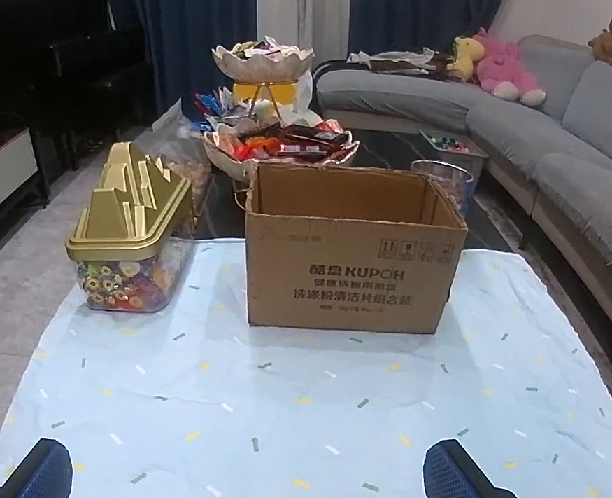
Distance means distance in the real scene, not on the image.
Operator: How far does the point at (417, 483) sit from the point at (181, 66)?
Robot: 274.2 centimeters
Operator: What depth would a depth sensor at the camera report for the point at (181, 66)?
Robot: 252.9 centimeters
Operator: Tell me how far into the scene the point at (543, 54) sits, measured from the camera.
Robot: 220.3 centimeters
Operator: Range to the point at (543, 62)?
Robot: 217.9 centimeters
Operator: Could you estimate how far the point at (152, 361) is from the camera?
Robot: 43.8 centimeters
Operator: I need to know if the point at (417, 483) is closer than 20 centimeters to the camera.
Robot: nope
